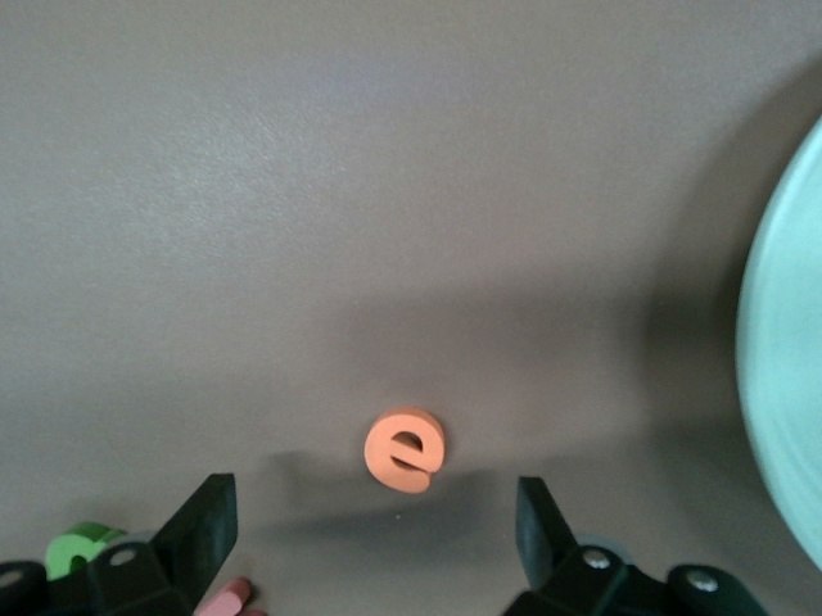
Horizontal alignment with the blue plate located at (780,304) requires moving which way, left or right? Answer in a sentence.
To grasp the blue plate located at (780,304), the jaws have to slide right.
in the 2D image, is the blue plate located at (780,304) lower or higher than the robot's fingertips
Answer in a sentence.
In the 2D image, the blue plate located at (780,304) appears higher than the robot's fingertips.
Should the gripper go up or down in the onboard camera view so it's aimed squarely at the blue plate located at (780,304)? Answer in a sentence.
In the gripper's camera frame, the direction toward the blue plate located at (780,304) is up.
